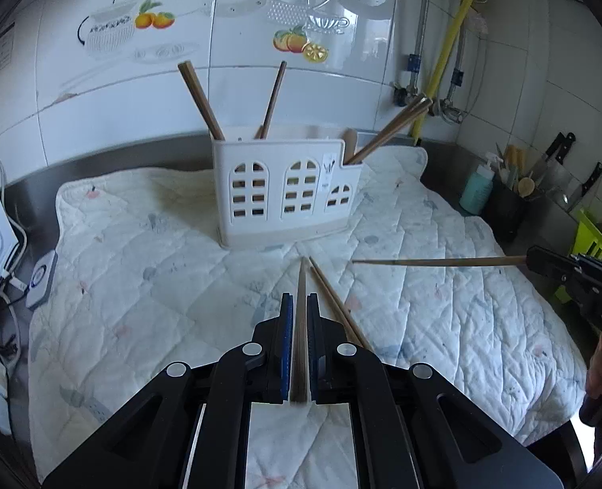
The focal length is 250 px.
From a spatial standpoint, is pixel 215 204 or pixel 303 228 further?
pixel 215 204

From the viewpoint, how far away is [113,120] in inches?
10.67

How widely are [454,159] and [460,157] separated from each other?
0.070ft

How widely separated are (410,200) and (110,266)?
54.2 cm

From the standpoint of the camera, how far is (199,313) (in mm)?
231

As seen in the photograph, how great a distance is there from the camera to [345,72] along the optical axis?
0.366m

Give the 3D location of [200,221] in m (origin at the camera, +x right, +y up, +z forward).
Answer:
(-0.150, 0.034, 0.345)

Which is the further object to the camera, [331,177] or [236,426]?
[331,177]

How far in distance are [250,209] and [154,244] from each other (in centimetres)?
14.7

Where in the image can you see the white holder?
[283,192]

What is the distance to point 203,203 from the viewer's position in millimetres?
379

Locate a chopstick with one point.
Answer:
(300, 300)

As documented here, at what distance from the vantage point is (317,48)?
1.052 ft

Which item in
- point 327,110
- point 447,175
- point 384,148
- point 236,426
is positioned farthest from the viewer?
point 447,175

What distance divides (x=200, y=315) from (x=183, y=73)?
0.751 ft

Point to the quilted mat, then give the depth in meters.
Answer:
(139,260), 0.269 meters

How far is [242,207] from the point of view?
27.8cm

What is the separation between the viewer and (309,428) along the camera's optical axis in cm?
15.9

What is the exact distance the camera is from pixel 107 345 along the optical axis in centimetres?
17.6

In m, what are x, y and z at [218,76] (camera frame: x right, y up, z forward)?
(-0.128, 0.260, 0.303)
